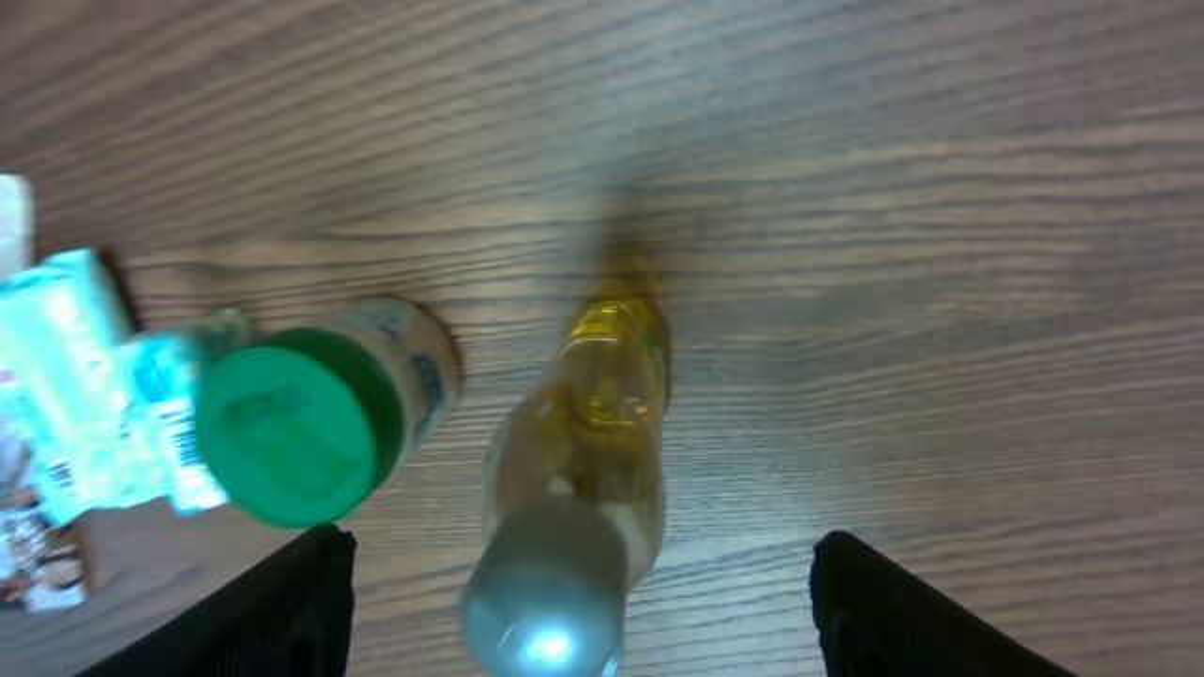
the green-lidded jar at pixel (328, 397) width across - 60 millimetres
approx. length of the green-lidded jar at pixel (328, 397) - 97 millimetres
